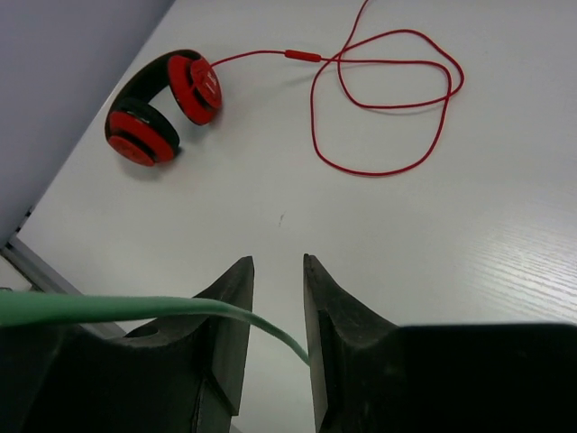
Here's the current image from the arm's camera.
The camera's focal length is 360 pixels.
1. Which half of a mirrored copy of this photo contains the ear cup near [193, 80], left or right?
Right
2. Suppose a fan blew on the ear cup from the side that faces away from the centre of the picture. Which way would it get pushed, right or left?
Right
